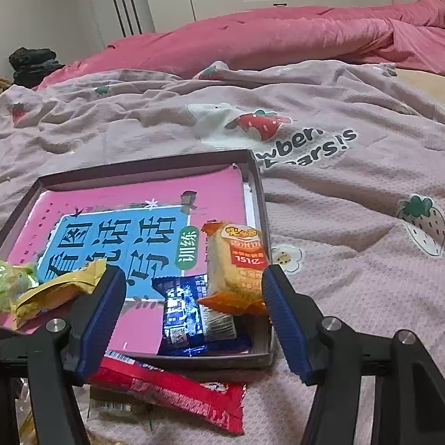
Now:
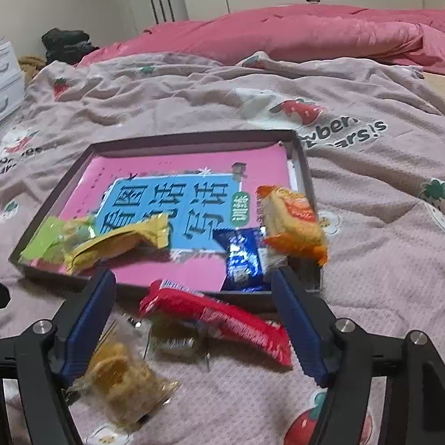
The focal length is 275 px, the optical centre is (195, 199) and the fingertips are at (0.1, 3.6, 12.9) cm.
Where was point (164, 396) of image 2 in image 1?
out of view
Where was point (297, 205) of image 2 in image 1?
[244, 248]
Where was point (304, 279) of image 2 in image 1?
[253, 340]
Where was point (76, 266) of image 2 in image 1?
[19, 318]
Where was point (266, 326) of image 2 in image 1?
[210, 392]
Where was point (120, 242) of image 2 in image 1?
[57, 293]
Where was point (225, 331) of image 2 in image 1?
[161, 401]
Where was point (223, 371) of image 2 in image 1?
[168, 435]
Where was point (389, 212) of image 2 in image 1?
[361, 239]
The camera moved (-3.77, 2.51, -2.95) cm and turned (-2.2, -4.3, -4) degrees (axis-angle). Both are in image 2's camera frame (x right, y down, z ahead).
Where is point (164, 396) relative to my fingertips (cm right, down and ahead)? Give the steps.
Same point in image 1: out of view, so can't triangulate
Estimated depth ~ 15.5 cm
Right of the camera ~ -2.1 cm
Down from the camera ~ 13.8 cm
Offset = (right, down, depth) - fingertips = (-2.1, 13.8, 15.5) - (0.1, 3.6, 12.9) = (-2.2, 10.2, 2.6) cm
Would the fingertips close on that exact spot? no
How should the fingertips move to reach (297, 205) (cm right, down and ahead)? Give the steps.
Same point in image 1: (244, 248)
Lens distortion: small
With the camera's turn undone = (244, 248) rotated by (2.2, 4.3, 4) degrees = (262, 242)
Parallax in y = 242 - 205 = 37 px
Pixels from centre = 242 - 199 = 43 px
Depth = (focal length * move down - pixels from centre * move ahead) / parallax = (275 * 2.51 - 43 * (-2.95)) / 37 = (690.25 - (-126.85)) / 37 = 817.1 / 37 = 22.1 cm
Right of the camera ~ 8.6 cm
Down from the camera ~ 0.6 cm
Offset = (right, down, depth) - fingertips = (8.6, 0.6, 22.1) - (0.1, 3.6, 12.9) = (8.5, -3.0, 9.2) cm
Would the fingertips close on that exact spot? no
